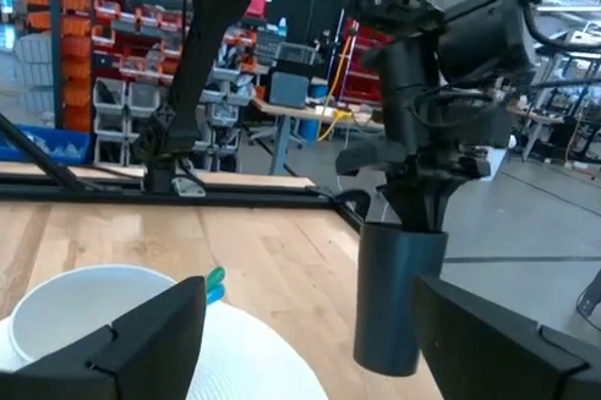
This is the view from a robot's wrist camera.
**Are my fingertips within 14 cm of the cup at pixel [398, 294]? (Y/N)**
N

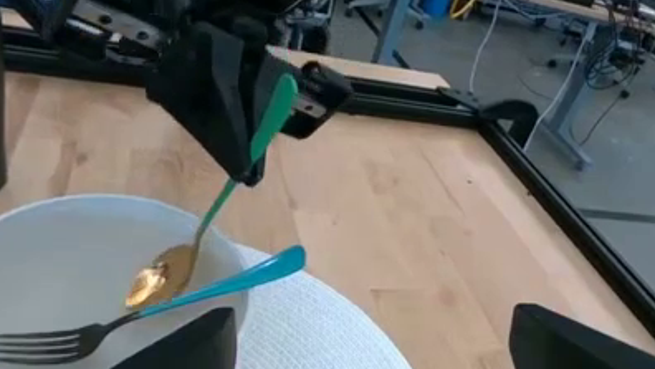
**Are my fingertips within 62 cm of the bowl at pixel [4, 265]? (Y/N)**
Y

